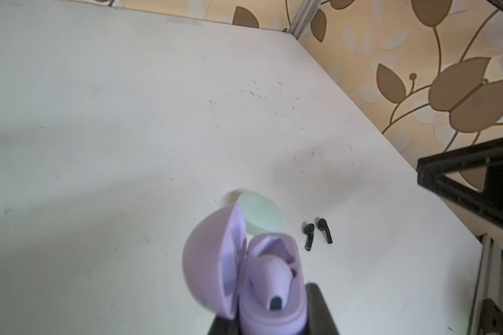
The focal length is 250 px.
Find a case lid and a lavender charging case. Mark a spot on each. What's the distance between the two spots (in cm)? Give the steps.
Case lid: at (215, 246), depth ≈ 7.6 cm
Lavender charging case: at (240, 279), depth ≈ 7.8 cm
Gap in the image plane ≈ 1.3 cm
Depth gap = 7.8 - 7.6 = 0.2 cm
Distance = √(gap in the image plane² + depth gap²) = √(1.3² + 0.2²) = 1.3 cm
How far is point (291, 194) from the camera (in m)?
0.364
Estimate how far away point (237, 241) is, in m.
0.087
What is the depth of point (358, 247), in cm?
36.3
